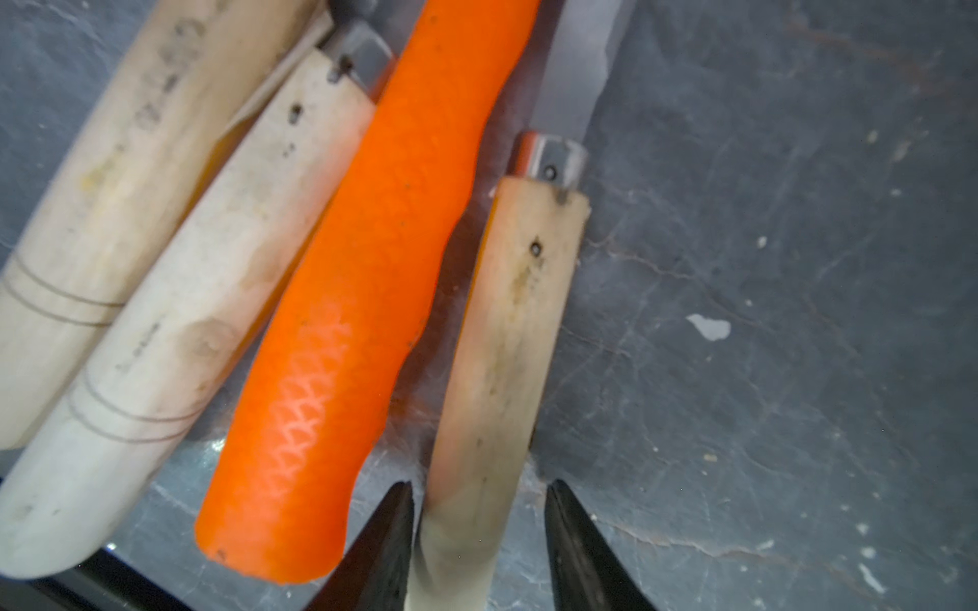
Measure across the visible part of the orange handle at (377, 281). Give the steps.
True size: about 2.5 cm
Edges: (305, 256), (431, 301)
Size in pixels = sqrt((431 - 305)^2 + (301 - 256)^2) = 134 px
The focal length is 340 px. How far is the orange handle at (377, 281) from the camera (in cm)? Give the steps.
Depth = focal length * true size / size in pixels = 340 * 2.5 / 134 = 6.3 cm
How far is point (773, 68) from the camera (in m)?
0.075
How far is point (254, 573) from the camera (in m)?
0.069
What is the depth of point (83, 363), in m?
0.079
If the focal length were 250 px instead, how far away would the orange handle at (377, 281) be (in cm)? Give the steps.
Depth = focal length * true size / size in pixels = 250 * 2.5 / 134 = 4.7 cm
